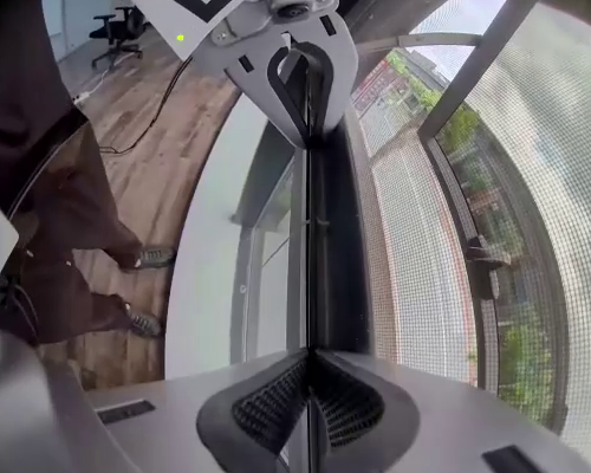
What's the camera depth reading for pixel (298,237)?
approx. 137 mm
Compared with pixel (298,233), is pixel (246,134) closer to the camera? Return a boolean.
false
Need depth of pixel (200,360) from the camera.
approx. 696 mm
